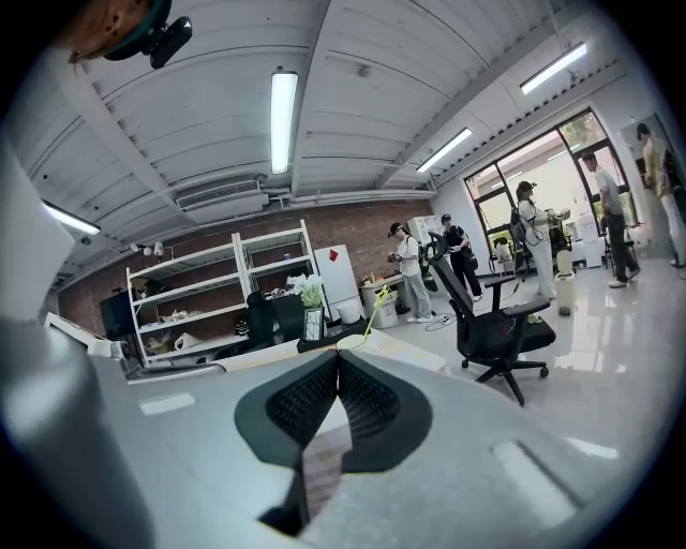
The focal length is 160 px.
**Question:** which is deeper the spot at pixel <323, 233> or the cup seen at <349, 312>
**Answer:** the spot at pixel <323, 233>

**Question:** By how much does the camera's distance to the spot at pixel <465, 199> exceed its distance to the spot at pixel <222, 214>?
**Answer:** about 0.92 metres

**Question:** How far into the scene is the spot at pixel <272, 203>, counting from the camera?
**Answer:** about 2.65 metres

**Question:** Please tell me the depth of the spot at pixel <230, 354> as seen from the camera.
**Answer:** about 1.89 metres

**Question:** Judging by depth only, is the spot at pixel <377, 224> nearer to the viewer than the spot at pixel <197, 267>? Reply YES or NO.
**Answer:** NO

**Question:** Estimate how far the spot at pixel <230, 354> lies from the cup seen at <349, 312> in the physical scene.
**Answer:** about 2.23 metres

**Question:** Please determine how far apart the spot at pixel <222, 214> and the spot at pixel <323, 233> are.
**Answer:** about 1.82 metres

